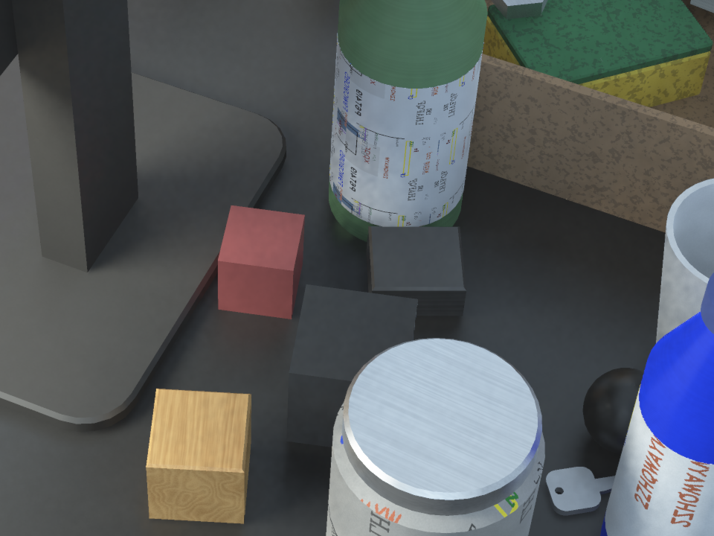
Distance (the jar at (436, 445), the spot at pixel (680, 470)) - 10 cm
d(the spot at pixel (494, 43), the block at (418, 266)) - 16 cm
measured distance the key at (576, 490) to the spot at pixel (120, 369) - 22 cm
